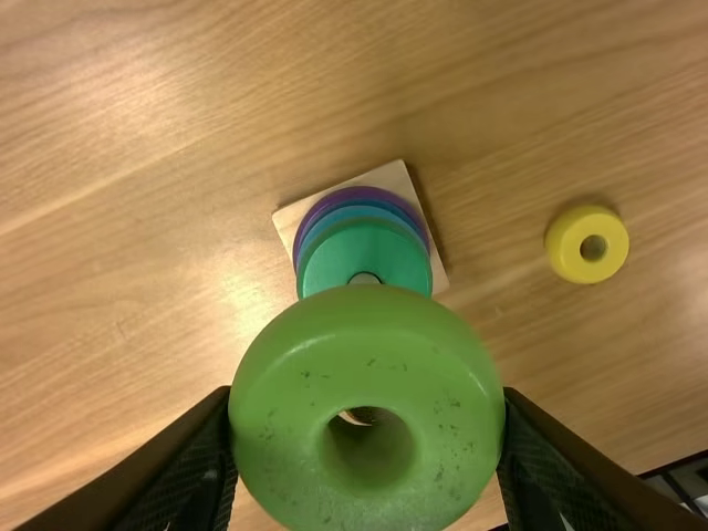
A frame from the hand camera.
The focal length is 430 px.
Prompt: Camera-wise, point x=343, y=224 or point x=406, y=165, which is closer?
(A) point x=406, y=165
(B) point x=343, y=224
Response: B

Prompt: Looking at this photo, what's the depth of point x=0, y=365?
(A) 0.292 m
(B) 0.563 m
Response: A

Prompt: Find the depth of point x=70, y=41.
(A) 0.054 m
(B) 0.025 m
(C) 0.115 m
(D) 0.247 m
Response: D

